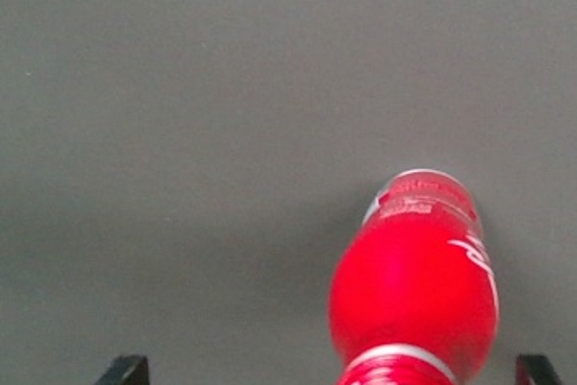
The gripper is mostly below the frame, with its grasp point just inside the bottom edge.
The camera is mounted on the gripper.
The bottle located at x=413, y=298 lies roughly 2.8 cm from the fingertips.
